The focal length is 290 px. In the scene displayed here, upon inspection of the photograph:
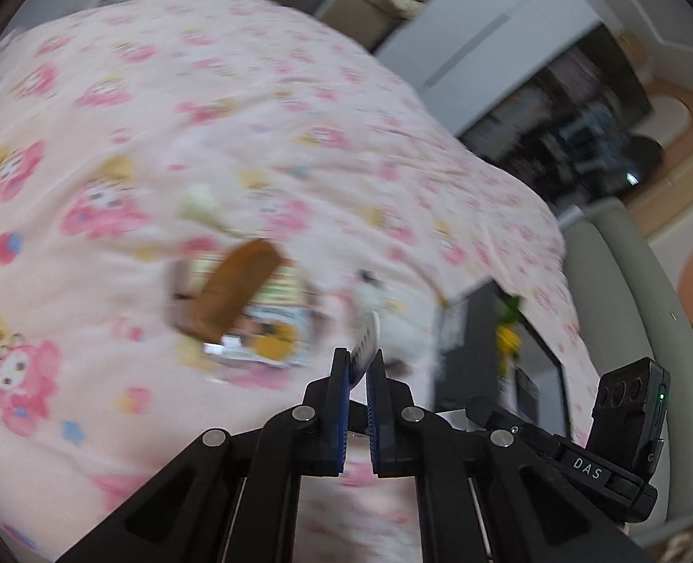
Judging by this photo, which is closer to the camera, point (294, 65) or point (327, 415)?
point (327, 415)

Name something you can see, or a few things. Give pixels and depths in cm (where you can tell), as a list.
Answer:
- container (470,353): 34.6 cm
- strap (369,337)

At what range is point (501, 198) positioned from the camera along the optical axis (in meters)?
0.973

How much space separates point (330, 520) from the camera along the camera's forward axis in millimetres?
183

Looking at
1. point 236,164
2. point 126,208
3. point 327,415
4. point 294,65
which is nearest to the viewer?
point 327,415

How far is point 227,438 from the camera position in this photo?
0.209 feet

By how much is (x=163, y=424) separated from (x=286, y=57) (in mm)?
766

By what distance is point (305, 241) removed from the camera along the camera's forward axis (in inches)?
12.94

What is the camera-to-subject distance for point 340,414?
80 mm

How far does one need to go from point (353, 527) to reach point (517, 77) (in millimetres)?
2148

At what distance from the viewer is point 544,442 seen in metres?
0.130

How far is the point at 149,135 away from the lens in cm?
22.7

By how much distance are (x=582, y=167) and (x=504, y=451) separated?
2415 millimetres

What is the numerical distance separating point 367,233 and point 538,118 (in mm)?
1917

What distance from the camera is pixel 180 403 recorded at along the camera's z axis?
16.9cm

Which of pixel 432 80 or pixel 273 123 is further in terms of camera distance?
pixel 432 80

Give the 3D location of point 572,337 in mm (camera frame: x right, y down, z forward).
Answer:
(680, 167, 664)

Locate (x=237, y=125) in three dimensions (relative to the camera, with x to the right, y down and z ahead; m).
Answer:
(-0.151, -0.215, 0.337)
